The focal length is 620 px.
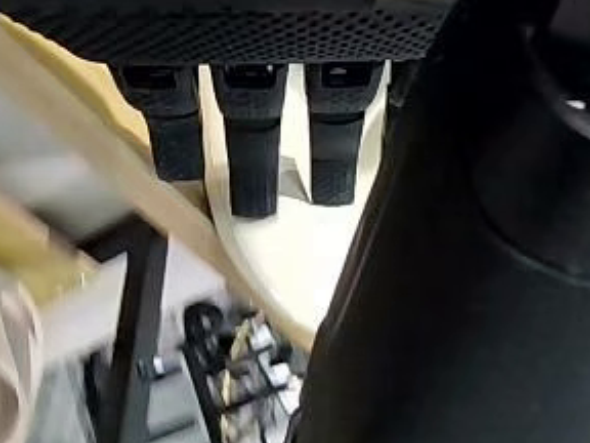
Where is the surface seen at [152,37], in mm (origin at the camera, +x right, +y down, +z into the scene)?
(-19, -24, 80)

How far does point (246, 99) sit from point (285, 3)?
0.081m

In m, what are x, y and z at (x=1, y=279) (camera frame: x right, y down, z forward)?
(-0.224, 0.044, 0.483)

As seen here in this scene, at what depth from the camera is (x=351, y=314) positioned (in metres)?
0.079

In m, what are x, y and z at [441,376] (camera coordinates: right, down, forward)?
(0.017, 0.017, 0.072)

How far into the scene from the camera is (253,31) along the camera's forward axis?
0.078 meters

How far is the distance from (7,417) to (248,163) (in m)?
0.368

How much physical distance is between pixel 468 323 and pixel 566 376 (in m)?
0.012

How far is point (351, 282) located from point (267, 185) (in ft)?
0.367

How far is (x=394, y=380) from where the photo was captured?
2.96 inches

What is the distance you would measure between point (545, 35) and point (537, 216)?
16mm

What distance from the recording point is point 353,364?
0.263 feet

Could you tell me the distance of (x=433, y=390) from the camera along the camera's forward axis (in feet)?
0.239

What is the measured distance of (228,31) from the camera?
78 millimetres

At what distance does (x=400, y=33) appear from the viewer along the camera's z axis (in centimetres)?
7.6

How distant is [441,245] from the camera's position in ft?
0.212

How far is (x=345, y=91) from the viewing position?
5.63 inches
